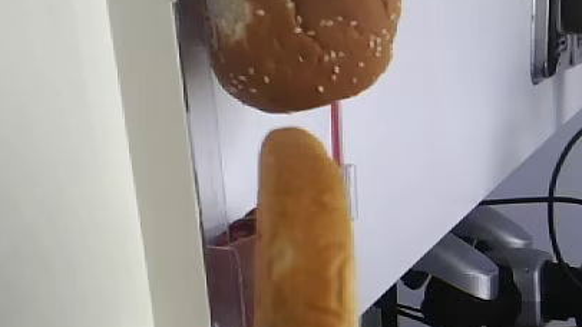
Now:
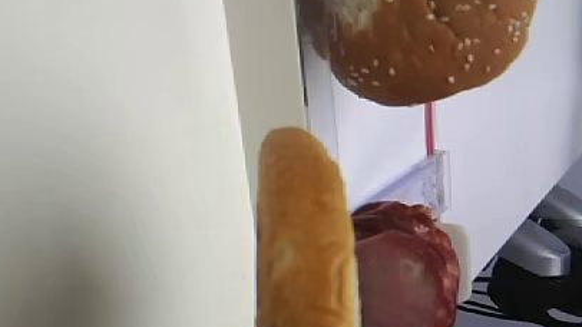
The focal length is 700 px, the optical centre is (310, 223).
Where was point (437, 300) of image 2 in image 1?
hidden
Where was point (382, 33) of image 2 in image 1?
[255, 44]
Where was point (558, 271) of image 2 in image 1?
[486, 290]
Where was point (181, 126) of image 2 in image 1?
[60, 123]
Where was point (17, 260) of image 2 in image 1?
out of view
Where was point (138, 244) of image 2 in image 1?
[11, 231]
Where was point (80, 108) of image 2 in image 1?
out of view
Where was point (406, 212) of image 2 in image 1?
hidden
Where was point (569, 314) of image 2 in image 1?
out of view
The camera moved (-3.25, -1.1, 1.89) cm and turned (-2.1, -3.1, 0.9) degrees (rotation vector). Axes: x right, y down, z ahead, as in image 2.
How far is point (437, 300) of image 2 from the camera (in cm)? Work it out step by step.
Same point in image 1: hidden, so can't triangulate
Depth ≈ 27.0 cm
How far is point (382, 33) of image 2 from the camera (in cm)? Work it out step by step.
Same point in image 1: (255, 44)
Lens distortion: small
With the camera's turn undone = (255, 44) rotated by (2.1, 3.1, -0.9) degrees = (290, 18)
Parallax in x = 290 - 382 = -92 px
Pixels from centre = 290 - 310 = -20 px
Depth = (focal length * move right - pixels from centre * move ahead) / parallax = (700 * (-3.25) - (-20) * 1.89) / (-92) = (-2275 - (-37.8)) / (-92) = -2237.2 / (-92) = 24.3 cm
